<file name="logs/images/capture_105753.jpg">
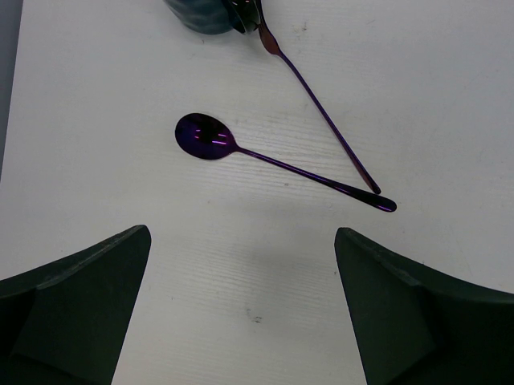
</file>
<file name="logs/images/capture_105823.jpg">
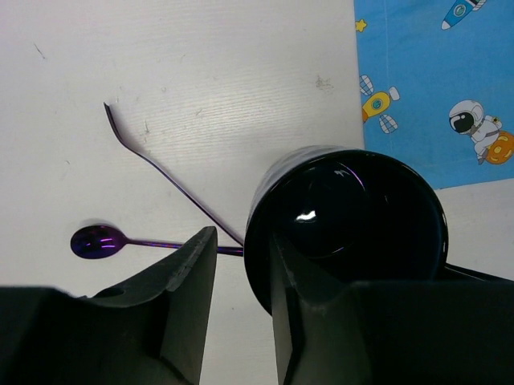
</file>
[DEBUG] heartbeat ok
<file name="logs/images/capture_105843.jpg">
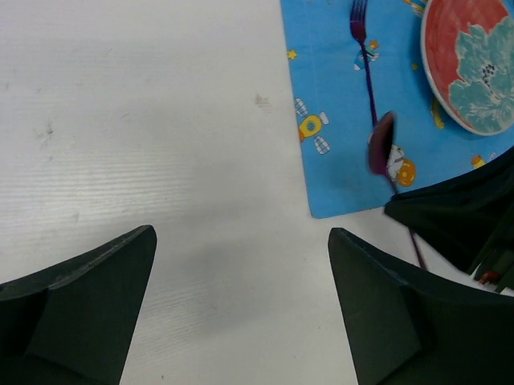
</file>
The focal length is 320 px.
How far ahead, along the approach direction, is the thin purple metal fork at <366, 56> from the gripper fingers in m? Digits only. 0.288
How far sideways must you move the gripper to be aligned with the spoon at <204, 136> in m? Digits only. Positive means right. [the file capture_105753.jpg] -0.038
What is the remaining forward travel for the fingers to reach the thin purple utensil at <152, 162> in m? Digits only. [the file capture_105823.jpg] 0.162
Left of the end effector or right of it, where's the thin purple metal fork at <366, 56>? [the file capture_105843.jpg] right
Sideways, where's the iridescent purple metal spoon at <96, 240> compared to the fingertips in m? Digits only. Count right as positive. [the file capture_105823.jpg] -0.164
